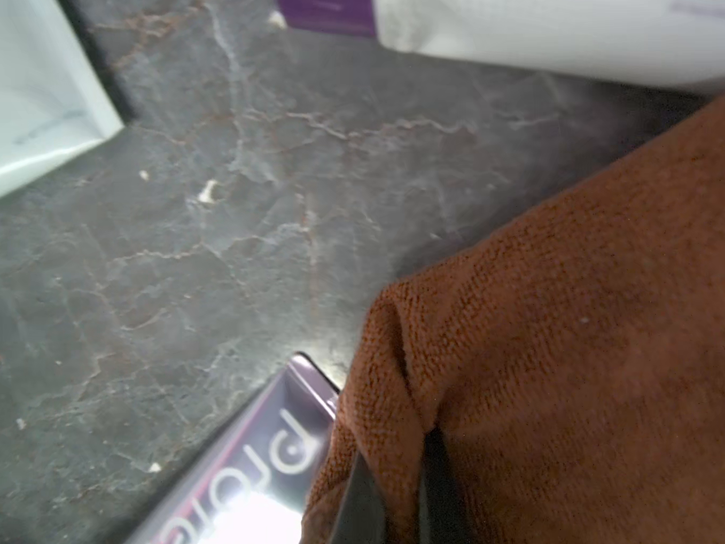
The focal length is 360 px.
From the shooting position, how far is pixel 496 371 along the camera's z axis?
0.295 ft

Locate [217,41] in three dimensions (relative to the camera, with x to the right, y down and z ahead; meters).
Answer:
(-0.038, -0.057, 0.098)

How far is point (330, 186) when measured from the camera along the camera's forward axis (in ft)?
0.329

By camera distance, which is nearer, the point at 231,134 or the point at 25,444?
the point at 231,134

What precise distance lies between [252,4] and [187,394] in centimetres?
11.1

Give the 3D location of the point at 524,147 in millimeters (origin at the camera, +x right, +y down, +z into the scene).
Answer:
(41, -30, 87)

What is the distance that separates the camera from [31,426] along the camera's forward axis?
0.473 ft

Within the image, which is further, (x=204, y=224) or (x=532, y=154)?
(x=204, y=224)

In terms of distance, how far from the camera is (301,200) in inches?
4.05

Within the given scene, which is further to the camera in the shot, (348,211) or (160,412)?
(160,412)

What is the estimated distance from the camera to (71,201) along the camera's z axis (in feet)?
0.390

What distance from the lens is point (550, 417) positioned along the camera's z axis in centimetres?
9.2

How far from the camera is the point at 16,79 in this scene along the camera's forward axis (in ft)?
0.344

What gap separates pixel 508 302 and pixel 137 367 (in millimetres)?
120

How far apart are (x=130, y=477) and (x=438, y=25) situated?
0.166 meters

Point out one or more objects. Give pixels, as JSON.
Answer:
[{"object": "brown cloth", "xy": [669, 336]}]

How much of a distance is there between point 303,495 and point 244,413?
0.109 ft

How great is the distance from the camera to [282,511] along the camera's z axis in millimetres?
129
